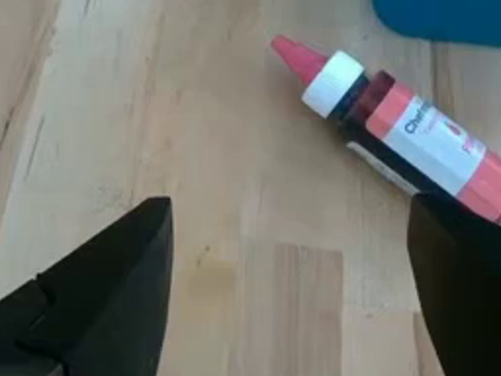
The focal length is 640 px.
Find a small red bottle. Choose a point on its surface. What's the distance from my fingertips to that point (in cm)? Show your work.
Where the fingertips would meet: pixel (308, 233), depth ≈ 10.9 cm
Small red bottle: pixel (408, 138), depth ≈ 25.2 cm
Ahead = object depth − fingertip depth = 25.2 − 10.9 = 14.3 cm
Right of the fingertips ≈ 5.3 cm
Down from the fingertips ≈ -1.3 cm
Total distance = √(ahead² + right² + down²) = √(14.3² + 5.3² + (-1.3)²) = 15.3 cm
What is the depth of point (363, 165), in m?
0.278
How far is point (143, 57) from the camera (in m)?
0.276
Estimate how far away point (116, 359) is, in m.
0.073
